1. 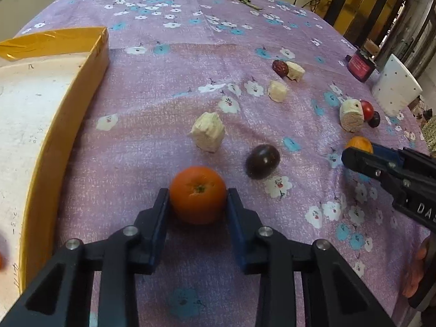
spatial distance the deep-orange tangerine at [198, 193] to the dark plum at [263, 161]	55mm.
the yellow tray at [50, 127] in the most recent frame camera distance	95mm.
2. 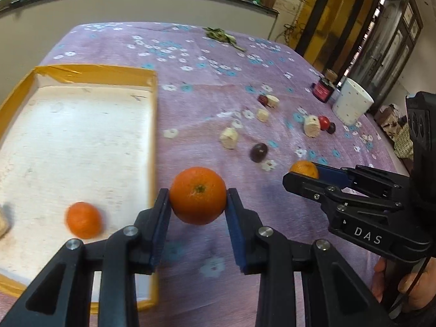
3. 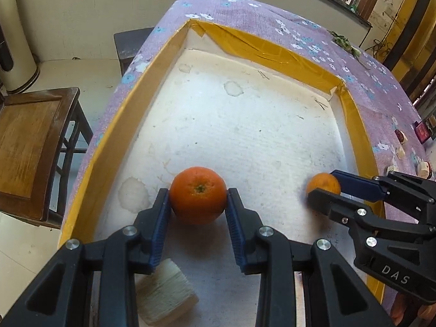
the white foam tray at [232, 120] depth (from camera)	175mm.
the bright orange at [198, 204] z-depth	101mm.
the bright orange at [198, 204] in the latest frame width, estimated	33mm.
